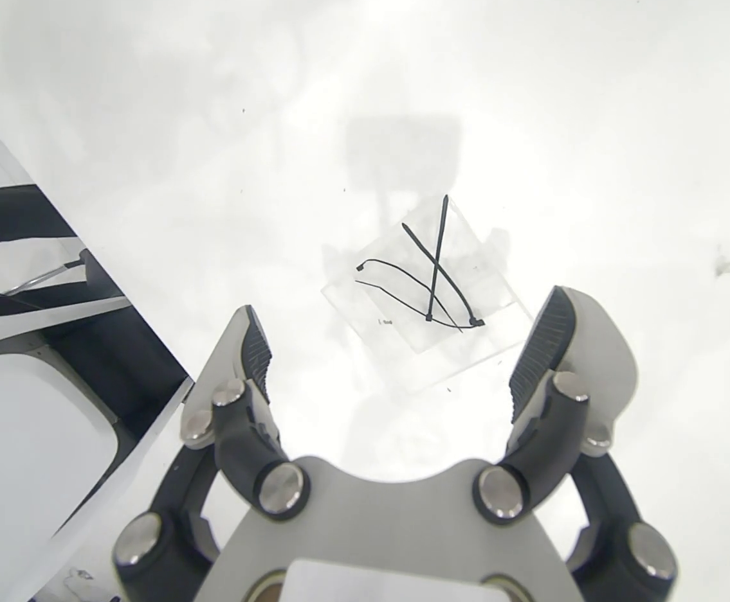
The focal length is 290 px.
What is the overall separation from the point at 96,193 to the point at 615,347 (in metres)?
0.33

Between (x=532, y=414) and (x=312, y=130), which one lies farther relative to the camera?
(x=312, y=130)

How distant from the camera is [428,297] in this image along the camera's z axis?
201 mm

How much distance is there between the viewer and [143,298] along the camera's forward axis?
269 millimetres

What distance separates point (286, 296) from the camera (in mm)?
231

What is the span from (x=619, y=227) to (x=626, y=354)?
124 millimetres

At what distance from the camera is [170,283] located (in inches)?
10.02

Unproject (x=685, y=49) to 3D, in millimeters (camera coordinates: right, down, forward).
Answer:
(156, -122, 117)

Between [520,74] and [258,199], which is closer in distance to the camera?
[520,74]

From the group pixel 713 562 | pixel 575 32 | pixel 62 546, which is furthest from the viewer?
pixel 62 546

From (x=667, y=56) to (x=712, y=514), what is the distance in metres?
0.34

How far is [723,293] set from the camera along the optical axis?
0.494 feet

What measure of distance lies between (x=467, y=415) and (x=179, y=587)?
0.21 meters

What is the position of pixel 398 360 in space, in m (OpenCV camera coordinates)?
(0.028, 0.047, 0.229)

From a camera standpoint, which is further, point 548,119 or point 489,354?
point 489,354

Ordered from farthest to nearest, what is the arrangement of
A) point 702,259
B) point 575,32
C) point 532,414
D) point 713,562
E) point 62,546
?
point 62,546
point 713,562
point 702,259
point 575,32
point 532,414

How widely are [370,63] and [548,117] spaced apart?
103 mm

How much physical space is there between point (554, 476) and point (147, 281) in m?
0.30

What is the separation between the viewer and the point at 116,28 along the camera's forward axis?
184 millimetres

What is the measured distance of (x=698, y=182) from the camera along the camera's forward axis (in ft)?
0.44

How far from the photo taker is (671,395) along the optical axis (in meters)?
0.18

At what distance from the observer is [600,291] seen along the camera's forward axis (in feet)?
0.55

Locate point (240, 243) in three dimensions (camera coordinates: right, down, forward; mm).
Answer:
(-91, -43, 223)
